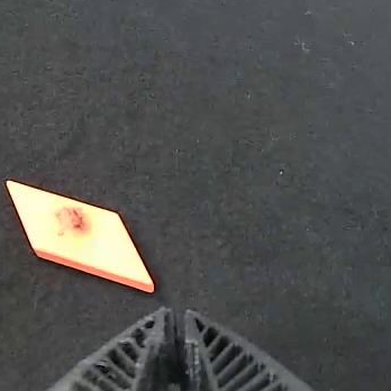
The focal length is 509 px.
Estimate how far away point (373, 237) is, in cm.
21.8
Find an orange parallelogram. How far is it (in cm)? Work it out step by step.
Position in the image: (81, 235)
Edges: (70, 266), (90, 205)
Size in the image = sqrt((90 - 70)^2 + (266 - 205)^2) = 64 px
Real size ≈ 2.6 cm
Depth = focal length * real size / size in the image = 509 * 2.6 / 64 = 20.7 cm
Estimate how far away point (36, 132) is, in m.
0.23
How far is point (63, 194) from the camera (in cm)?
21.6
